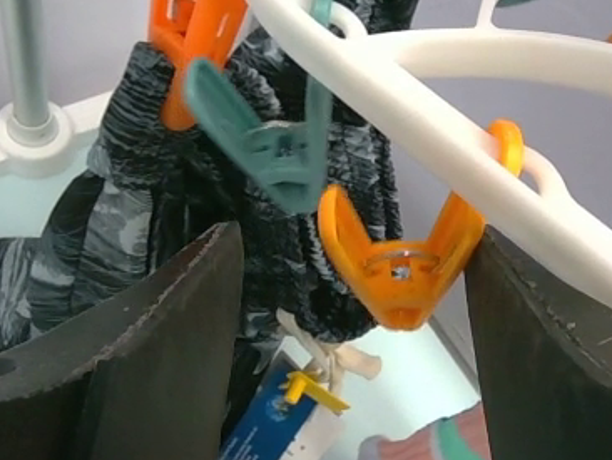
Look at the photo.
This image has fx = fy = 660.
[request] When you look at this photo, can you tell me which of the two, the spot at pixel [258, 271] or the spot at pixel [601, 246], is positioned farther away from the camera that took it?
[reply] The spot at pixel [258, 271].
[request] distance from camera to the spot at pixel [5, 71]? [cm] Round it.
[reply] 50 cm.
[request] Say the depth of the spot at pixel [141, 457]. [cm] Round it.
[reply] 9 cm.
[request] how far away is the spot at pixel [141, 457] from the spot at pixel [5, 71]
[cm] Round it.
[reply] 48 cm.
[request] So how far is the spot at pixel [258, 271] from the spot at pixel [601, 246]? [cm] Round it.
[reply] 16 cm.
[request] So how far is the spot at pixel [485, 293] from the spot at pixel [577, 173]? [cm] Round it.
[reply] 34 cm.
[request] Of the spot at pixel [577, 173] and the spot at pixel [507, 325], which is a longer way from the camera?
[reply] The spot at pixel [577, 173].
